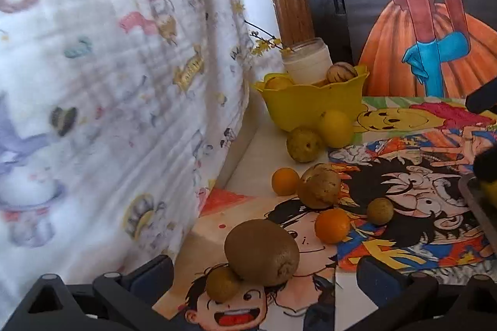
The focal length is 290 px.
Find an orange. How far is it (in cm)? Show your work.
Location: (332, 226)
Edges: (315, 229), (350, 224)
Apparent size = √((350 - 315)² + (229 - 224)²) = 35 px
Physical size ≈ 3.2 cm
Depth = focal length · physical size / apparent size = 290 · 3.2 / 35 = 26.5 cm
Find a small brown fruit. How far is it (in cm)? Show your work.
Location: (261, 252)
Edges: (231, 230), (292, 275)
Apparent size = √((292 - 231)² + (275 - 230)²) = 76 px
Physical size ≈ 5.8 cm
Depth = focal length · physical size / apparent size = 290 · 5.8 / 76 = 22.1 cm
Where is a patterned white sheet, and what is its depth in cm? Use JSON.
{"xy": [102, 42], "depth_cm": 12.7}
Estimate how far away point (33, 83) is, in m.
0.09
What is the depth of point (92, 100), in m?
0.12
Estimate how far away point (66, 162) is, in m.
0.11
